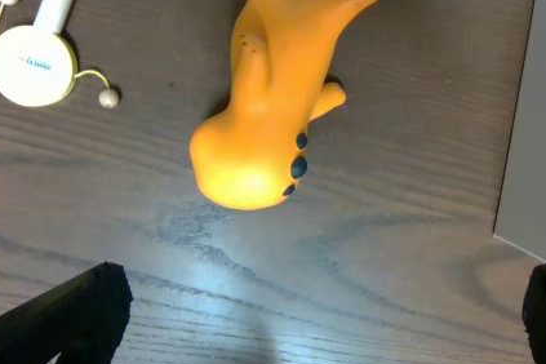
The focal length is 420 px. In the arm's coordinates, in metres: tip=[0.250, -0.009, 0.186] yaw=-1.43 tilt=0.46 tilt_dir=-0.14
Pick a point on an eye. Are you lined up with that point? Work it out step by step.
Eye: at (298, 164)
Going straight down, the gripper lands at: (283, 195)
Gap right in the picture ≈ 0.008 m
Gap up in the picture ≈ 0.018 m
Picture right, in the arm's axes = (cos(yaw), sin(yaw)) = (cos(-1.43), sin(-1.43)) = (0.140, -0.990)
Picture up, in the arm's axes = (-sin(yaw), cos(yaw)) = (0.990, 0.140)
Move = gap right × picture right + gap up × picture up = 0.008 × (0.140, -0.990) + 0.018 × (0.990, 0.140) = (0.019, -0.005) m
New position = tip + move = (0.250, -0.009) + (0.019, -0.005) = (0.269, -0.014) m
Distance to move = √(0.019² + (-0.005)²) = 0.01965 m
Lined up (within 0.02 m)? 0.01965 < 0.02, so yes
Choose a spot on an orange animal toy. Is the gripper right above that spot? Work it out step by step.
Orange animal toy: at (249, 140)
Going straight down, the gripper lands at: (283, 195)
Gap right in the picture ≈ -0.019 m
Gap up in the picture ≈ 0.031 m
Picture right, in the arm's axes = (cos(yaw), sin(yaw)) = (cos(-1.43), sin(-1.43)) = (0.140, -0.990)
Picture up, in the arm's axes = (-sin(yaw), cos(yaw)) = (0.990, 0.140)
Move = gap right × picture right + gap up × picture up = -0.019 × (0.140, -0.990) + 0.031 × (0.990, 0.140) = (0.028, 0.023) m
New position = tip + move = (0.250, -0.009) + (0.028, 0.023) = (0.278, 0.014) m
Distance to move = √(0.028² + 0.023²) = 0.036 m
Lined up (within 0.02 m)? 0.036 ≥ 0.02, so no
